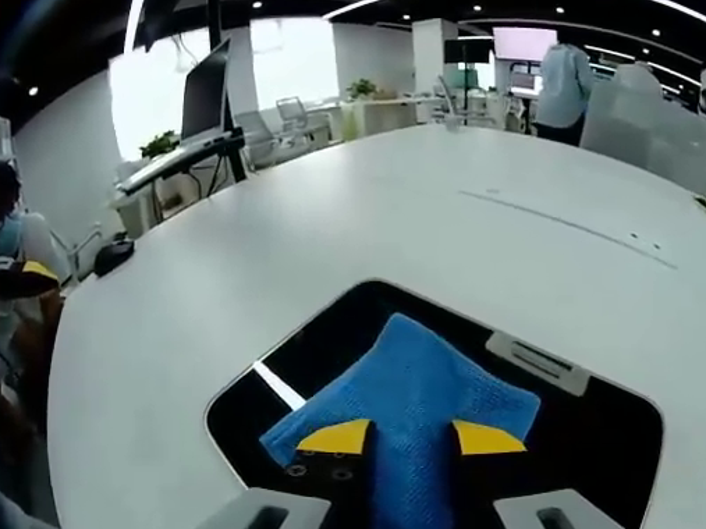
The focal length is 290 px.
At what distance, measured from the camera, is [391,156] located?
57.5 cm

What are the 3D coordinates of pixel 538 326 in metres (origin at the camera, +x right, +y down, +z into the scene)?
(0.123, 0.040, 0.164)

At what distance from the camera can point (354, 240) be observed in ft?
0.970

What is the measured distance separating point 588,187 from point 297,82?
524.8cm

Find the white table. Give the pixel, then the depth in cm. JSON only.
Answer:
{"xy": [353, 230], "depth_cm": 31.4}

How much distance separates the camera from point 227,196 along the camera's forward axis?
538mm

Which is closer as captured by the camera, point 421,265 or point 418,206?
point 421,265

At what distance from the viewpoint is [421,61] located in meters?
5.090

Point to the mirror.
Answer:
(603,439)

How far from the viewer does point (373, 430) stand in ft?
0.337

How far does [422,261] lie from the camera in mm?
247

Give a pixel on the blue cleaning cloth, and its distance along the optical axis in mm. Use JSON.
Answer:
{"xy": [415, 383], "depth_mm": 120}

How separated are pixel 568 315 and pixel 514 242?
103 millimetres

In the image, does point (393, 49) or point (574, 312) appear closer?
point (574, 312)

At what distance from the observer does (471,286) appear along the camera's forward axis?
0.689 feet

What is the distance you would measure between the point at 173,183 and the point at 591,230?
14.736 ft

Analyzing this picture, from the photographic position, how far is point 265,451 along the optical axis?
0.124m

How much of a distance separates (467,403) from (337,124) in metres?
4.655

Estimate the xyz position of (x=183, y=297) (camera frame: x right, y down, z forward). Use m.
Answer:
(-0.177, 0.029, 0.266)
